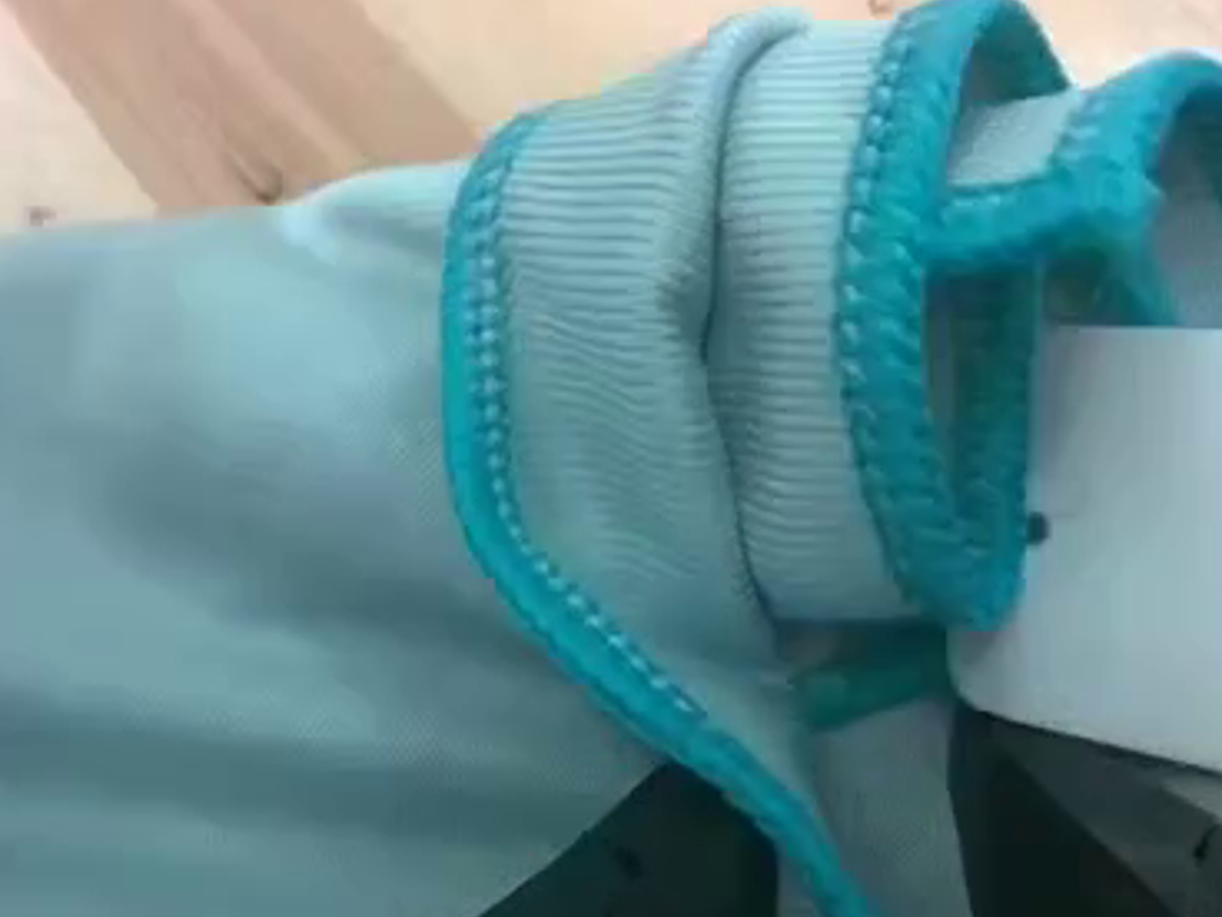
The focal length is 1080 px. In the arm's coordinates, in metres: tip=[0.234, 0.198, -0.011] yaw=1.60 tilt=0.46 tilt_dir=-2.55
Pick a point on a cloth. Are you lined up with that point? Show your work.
Cloth: pixel (283, 526)
Going straight down, the gripper lands at: (870, 726)
Gap right in the picture ≈ -0.056 m
Gap up in the picture ≈ 0.020 m
Picture right, in the arm's axes = (cos(yaw), sin(yaw)) = (cos(1.60), sin(1.60)) = (-0.029, 1.000)
Picture up, in the arm's axes = (-sin(yaw), cos(yaw)) = (-1.000, -0.029)
Move = gap right · picture right + gap up · picture up = -0.056 · (-0.029, 1.000) + 0.020 · (-1.000, -0.029) = (-0.018, -0.057) m
Goal = tip + move = (0.234, 0.198) + (-0.018, -0.057) = (0.216, 0.141) m
Length of the move = √((-0.018)² + (-0.057)²) = 0.060 m
Lined up (within 0.02 m)? 0.060 ≥ 0.02, so no
